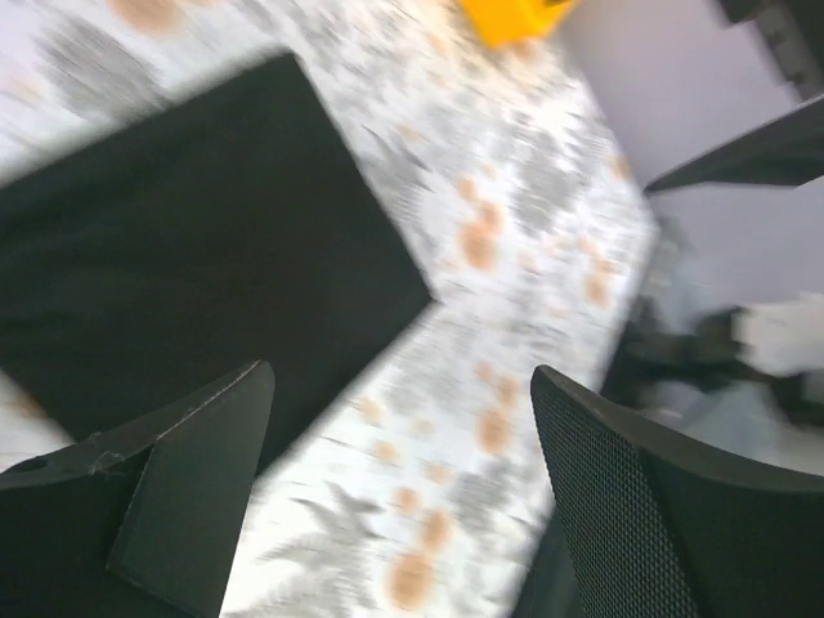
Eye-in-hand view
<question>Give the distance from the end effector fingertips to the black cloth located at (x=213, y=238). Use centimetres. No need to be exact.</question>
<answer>21 centimetres.</answer>
